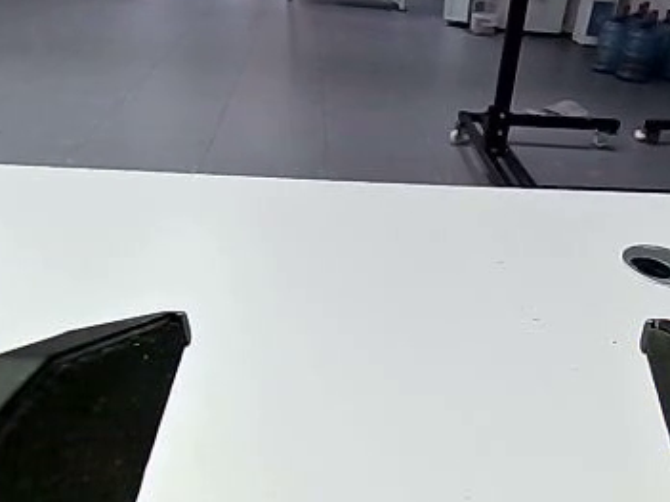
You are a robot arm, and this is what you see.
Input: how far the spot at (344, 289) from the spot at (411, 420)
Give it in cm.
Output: 10.9cm.
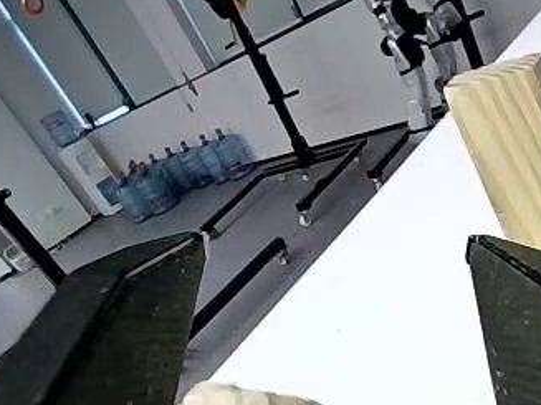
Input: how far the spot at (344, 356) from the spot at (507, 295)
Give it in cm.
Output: 41.4cm.
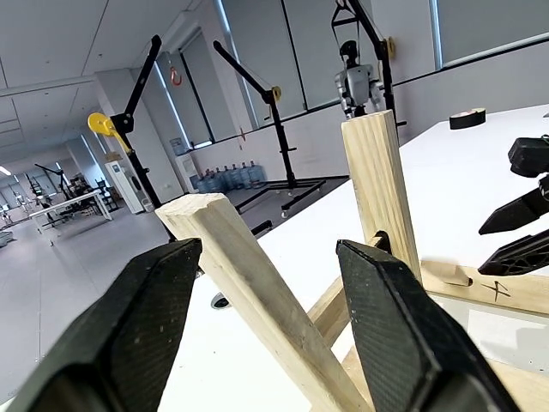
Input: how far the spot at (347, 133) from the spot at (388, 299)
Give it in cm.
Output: 17.8cm.
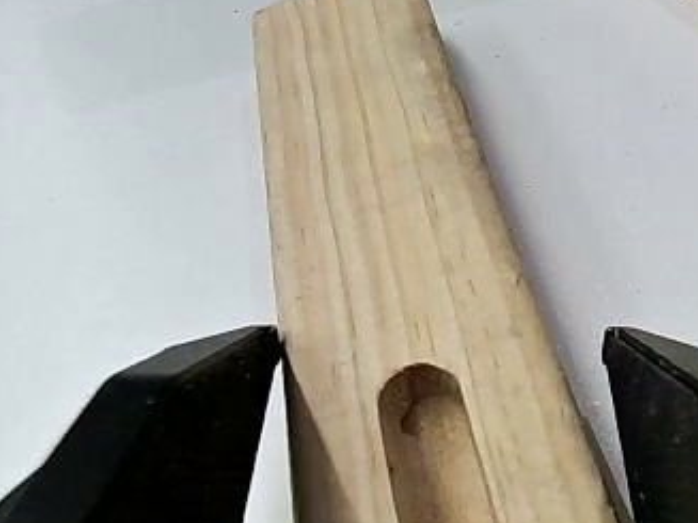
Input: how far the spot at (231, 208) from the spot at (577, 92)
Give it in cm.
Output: 9.0cm.
